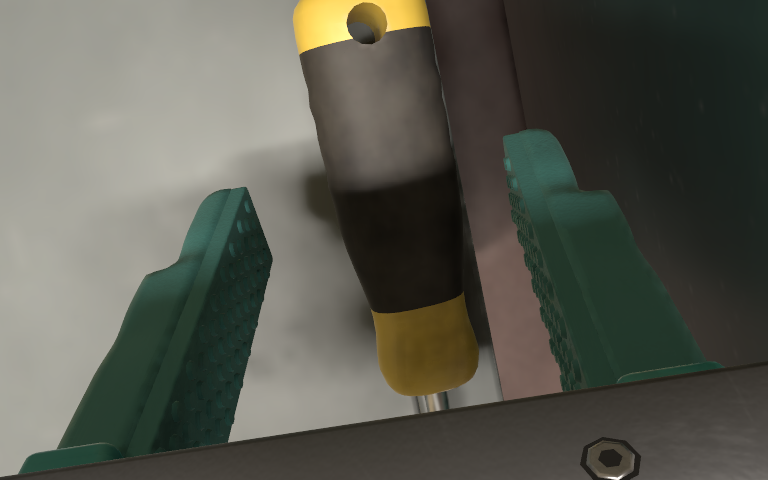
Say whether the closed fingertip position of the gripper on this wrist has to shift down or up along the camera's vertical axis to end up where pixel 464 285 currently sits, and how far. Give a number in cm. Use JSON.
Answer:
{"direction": "down", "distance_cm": 2.1}

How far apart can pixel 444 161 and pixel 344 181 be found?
0.024m

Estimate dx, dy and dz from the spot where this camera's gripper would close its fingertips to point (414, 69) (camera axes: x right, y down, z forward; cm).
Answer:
(0.7, -3.0, 0.5)

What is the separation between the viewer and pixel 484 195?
1.080m

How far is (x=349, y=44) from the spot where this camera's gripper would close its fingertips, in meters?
0.035

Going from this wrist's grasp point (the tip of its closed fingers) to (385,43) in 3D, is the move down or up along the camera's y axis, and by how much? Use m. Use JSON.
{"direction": "up", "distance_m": 0.035}

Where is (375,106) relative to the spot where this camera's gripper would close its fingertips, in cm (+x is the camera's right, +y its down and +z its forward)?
(-0.1, -2.1, 0.4)

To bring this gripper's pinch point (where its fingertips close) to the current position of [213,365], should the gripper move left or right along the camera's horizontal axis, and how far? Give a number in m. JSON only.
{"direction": "left", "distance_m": 0.028}

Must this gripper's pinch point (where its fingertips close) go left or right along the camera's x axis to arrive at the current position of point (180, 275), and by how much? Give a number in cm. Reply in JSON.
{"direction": "left", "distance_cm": 3.5}

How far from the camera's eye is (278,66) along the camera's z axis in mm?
188

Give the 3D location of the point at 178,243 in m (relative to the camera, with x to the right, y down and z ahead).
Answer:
(-0.058, 0.001, 0.197)

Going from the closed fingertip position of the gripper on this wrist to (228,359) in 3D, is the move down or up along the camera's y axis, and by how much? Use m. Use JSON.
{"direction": "down", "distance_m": 0.029}

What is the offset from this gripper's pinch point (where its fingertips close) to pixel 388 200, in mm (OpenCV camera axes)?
(2, 0, 8)

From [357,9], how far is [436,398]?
3.89 inches

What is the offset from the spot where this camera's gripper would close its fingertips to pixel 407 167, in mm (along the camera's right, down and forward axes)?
(6, -8, 7)

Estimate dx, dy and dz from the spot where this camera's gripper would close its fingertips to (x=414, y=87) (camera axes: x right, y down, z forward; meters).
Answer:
(0.007, -0.026, 0.004)

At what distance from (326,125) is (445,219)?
1.39 inches

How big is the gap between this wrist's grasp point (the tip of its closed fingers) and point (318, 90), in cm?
3.0

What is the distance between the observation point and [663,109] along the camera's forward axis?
34.2cm

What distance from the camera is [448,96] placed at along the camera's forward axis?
3.489 ft
